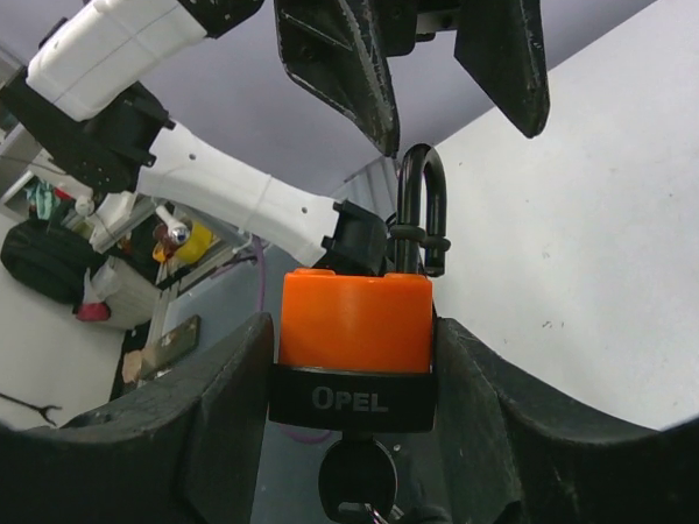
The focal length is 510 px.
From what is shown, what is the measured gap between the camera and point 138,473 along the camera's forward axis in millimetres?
55

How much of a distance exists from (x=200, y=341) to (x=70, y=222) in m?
1.756

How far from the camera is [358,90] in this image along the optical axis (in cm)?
18.0

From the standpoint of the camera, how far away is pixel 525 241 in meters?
0.566

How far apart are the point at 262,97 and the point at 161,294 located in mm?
532

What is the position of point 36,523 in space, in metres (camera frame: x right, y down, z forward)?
(-0.026, 0.022, 0.043)

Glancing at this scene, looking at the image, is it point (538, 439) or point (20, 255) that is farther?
point (20, 255)

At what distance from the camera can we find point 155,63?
368 millimetres

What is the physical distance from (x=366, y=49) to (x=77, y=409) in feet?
8.732

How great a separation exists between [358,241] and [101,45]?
0.288 m

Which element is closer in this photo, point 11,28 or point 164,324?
point 11,28

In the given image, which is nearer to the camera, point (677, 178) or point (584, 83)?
point (677, 178)

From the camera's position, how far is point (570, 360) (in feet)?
1.511

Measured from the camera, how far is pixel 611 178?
53.9 cm

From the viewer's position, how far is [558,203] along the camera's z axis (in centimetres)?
56.6

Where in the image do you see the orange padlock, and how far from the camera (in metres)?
(353, 320), 0.136 metres

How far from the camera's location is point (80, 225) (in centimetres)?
230.6

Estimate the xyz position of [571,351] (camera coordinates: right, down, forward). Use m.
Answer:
(0.208, 0.083, 0.465)
